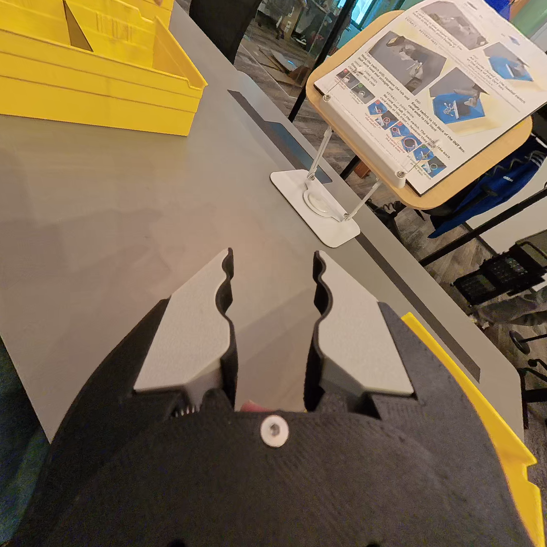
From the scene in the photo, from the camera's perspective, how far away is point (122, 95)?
1.119 ft

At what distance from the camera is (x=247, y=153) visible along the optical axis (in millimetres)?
530

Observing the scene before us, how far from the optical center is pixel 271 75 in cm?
317.2

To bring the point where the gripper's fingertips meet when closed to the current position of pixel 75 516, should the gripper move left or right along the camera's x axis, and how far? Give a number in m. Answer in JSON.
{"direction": "left", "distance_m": 0.034}

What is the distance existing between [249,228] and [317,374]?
1.149 ft

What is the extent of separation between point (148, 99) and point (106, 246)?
25.9 centimetres

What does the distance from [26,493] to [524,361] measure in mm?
3422

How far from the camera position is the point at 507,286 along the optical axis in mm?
1970

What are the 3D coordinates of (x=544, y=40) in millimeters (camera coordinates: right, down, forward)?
(2750, -2368, 2333)

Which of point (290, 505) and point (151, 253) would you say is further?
point (151, 253)

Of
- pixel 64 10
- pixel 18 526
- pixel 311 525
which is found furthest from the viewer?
pixel 64 10

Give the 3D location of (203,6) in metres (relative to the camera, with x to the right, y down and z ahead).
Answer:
(-0.335, -1.276, 1.095)

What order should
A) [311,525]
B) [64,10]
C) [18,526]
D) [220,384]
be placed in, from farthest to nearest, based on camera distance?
1. [64,10]
2. [18,526]
3. [220,384]
4. [311,525]

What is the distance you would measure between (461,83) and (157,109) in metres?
0.513

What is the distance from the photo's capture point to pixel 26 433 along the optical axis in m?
0.202

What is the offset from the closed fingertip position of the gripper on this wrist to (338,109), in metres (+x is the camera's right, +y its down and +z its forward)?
(0.112, -0.269, 0.244)

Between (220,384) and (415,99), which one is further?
(415,99)

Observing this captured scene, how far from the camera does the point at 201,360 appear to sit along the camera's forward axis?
0.068 m

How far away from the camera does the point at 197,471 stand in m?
0.044

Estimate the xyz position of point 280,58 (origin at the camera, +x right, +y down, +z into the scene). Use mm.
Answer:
(114, -3367, 3590)

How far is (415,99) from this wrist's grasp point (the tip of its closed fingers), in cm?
44.9

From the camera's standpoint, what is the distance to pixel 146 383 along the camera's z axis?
0.204 ft

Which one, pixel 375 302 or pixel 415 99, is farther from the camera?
pixel 415 99

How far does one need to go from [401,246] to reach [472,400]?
451 mm

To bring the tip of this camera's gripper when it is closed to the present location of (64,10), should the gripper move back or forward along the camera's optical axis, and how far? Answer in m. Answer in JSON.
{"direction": "forward", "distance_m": 0.218}

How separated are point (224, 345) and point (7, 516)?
29.2 cm

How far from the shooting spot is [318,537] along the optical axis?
37 millimetres
